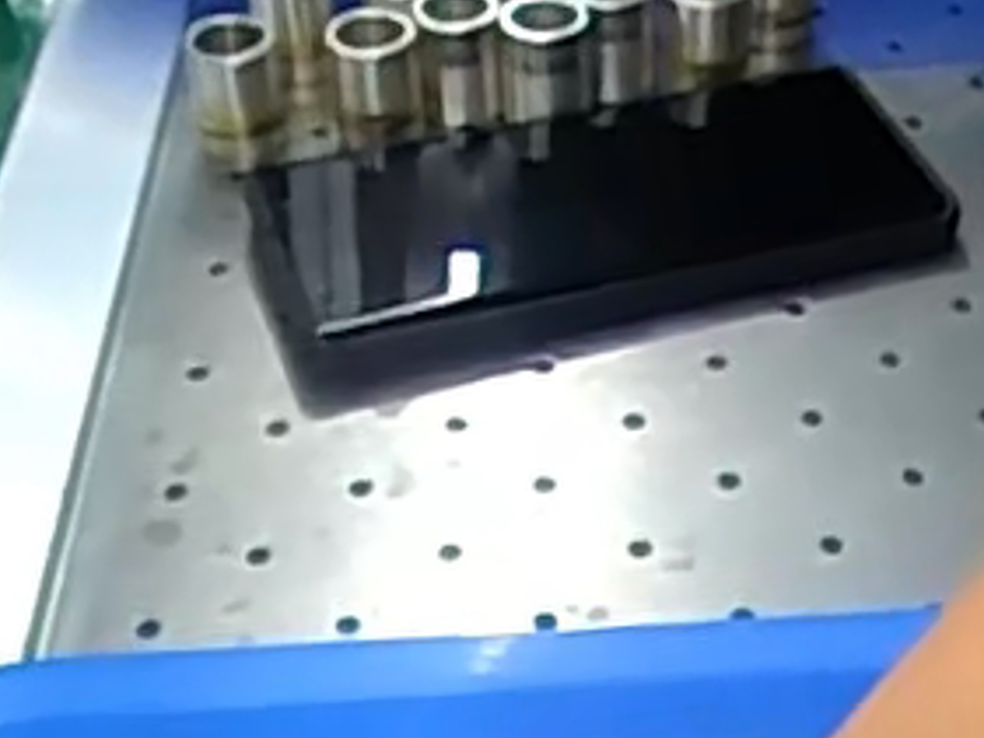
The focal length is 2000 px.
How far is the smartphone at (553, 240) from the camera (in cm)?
49.2
